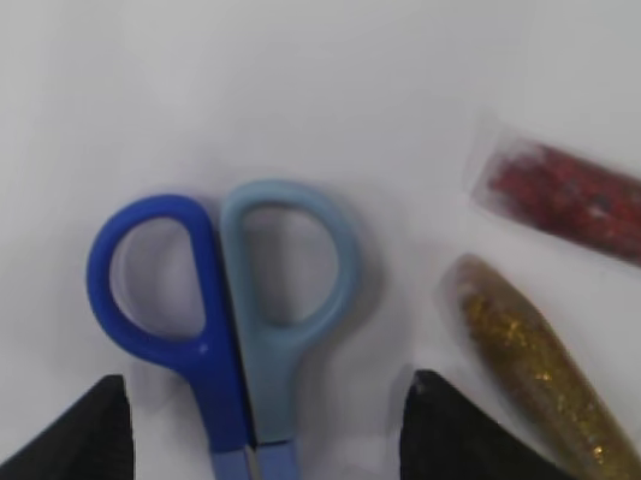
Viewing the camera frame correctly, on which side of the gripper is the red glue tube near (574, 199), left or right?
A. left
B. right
B
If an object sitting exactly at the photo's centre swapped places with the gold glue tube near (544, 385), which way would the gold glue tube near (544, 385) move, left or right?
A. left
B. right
A
